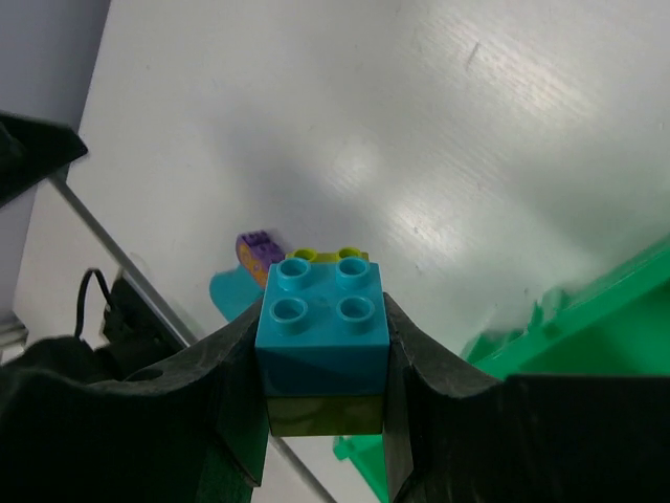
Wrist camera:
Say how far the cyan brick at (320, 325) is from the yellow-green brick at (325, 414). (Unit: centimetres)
2.6
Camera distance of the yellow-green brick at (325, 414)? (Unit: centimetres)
11.0
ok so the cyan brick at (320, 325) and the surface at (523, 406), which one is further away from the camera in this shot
cyan brick at (320, 325)
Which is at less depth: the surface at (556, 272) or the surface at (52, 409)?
surface at (52, 409)
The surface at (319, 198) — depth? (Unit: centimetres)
34.7
